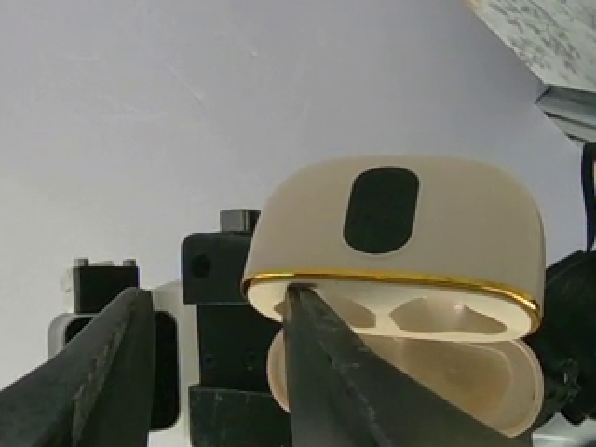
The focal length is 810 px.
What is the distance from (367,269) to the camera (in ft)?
0.474

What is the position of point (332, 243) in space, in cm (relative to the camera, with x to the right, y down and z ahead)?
(0.6, 0.4, 14.9)

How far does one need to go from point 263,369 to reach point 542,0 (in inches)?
13.16

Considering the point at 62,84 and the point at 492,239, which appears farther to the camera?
the point at 62,84

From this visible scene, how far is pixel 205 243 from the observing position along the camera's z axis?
0.251 metres

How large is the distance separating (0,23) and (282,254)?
0.670 meters

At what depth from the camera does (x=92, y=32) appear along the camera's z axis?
0.736 m

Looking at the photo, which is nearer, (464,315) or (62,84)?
(464,315)

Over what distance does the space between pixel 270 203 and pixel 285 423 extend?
3.91 inches

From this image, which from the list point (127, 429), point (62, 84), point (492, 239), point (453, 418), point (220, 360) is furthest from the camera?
point (62, 84)

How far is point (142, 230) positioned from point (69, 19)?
0.696 ft

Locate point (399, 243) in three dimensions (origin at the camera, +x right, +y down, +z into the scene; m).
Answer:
(0.018, 0.003, 0.146)

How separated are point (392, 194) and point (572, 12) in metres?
0.356

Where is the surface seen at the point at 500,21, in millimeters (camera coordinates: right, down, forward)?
(150, -151, 614)

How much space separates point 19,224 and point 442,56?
437mm

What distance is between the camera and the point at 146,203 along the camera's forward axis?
2.550ft

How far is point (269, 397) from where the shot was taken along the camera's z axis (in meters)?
0.238

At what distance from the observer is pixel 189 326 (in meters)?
0.271

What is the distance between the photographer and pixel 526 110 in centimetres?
77.4

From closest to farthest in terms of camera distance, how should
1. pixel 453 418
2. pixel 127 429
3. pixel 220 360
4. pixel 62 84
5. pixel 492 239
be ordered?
pixel 453 418 < pixel 127 429 < pixel 492 239 < pixel 220 360 < pixel 62 84

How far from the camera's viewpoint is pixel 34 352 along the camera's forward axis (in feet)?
2.653

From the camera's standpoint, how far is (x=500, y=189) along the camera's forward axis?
0.491 ft

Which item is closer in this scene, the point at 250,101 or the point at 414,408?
the point at 414,408
